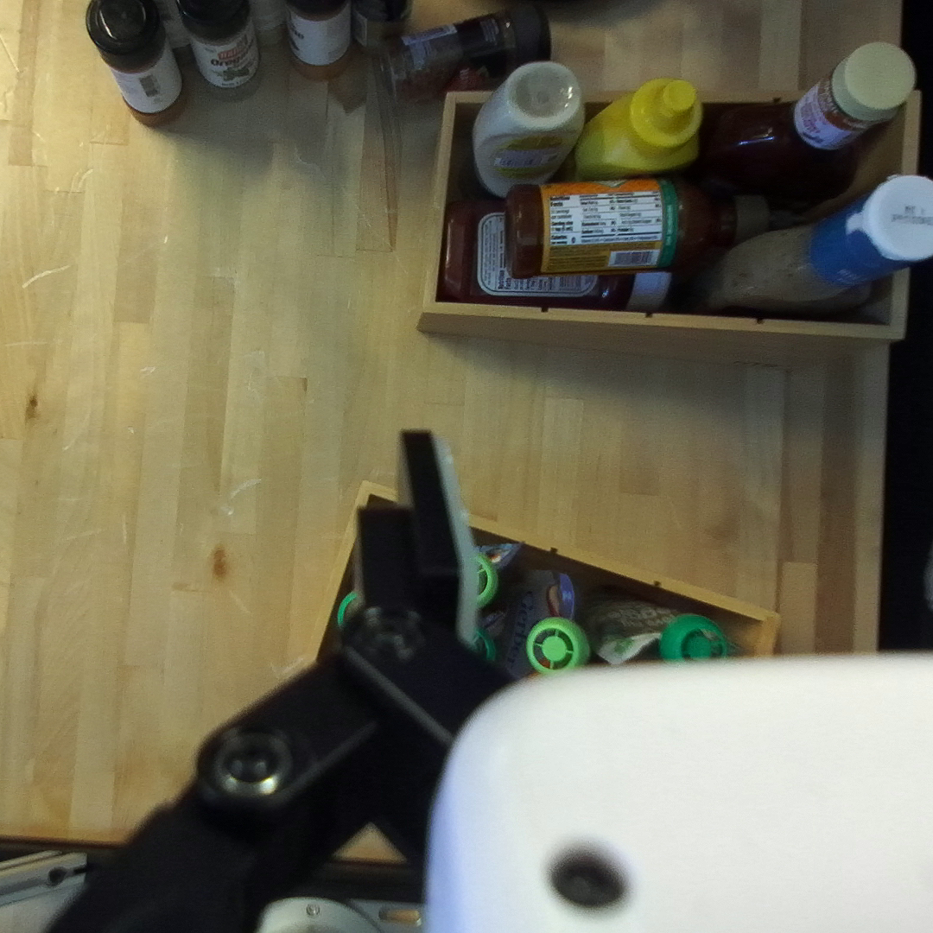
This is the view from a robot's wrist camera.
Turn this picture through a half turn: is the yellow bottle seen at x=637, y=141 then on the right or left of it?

Left

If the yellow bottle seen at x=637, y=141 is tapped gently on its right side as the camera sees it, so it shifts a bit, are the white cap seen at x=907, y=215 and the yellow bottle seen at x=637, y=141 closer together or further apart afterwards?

Further apart

